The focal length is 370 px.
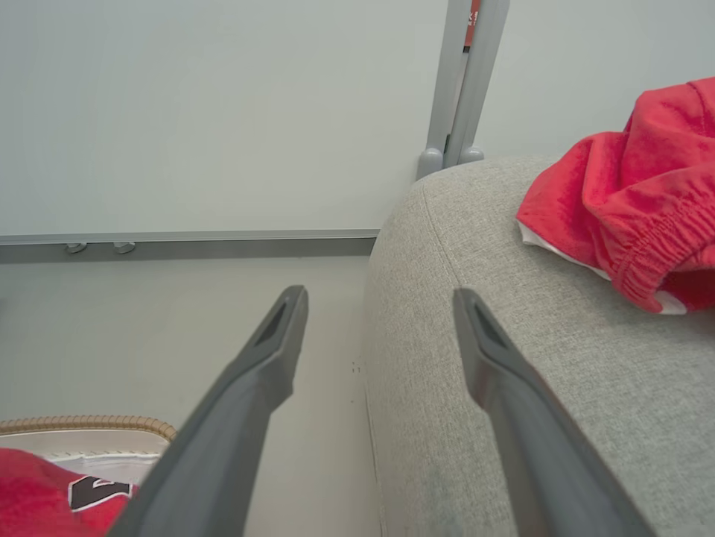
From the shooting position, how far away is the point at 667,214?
0.489 ft

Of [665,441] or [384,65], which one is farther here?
[384,65]

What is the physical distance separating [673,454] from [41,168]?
793 millimetres

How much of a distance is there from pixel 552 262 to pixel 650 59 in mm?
545

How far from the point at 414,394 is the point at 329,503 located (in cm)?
28.2

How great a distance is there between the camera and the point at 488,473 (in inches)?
6.05

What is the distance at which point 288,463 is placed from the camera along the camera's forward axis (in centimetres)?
44.2

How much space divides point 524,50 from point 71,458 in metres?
0.735

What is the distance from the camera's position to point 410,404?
0.730ft

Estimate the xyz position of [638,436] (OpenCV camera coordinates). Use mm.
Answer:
(111, 66, 133)

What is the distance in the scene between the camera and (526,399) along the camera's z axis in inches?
2.73

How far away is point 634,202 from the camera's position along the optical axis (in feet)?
0.559

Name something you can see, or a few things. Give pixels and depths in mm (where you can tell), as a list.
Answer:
- seat [605,383]: 152 mm
- red garment [693,194]: 145 mm
- red jersey [2,485]
- basket [53,426]: 322 mm

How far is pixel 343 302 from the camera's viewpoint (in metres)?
0.660

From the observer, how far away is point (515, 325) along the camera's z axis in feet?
0.617

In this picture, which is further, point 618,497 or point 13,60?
point 13,60

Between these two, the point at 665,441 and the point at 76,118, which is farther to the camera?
the point at 76,118

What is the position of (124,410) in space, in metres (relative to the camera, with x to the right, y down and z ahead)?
(-0.320, 0.194, 0.488)
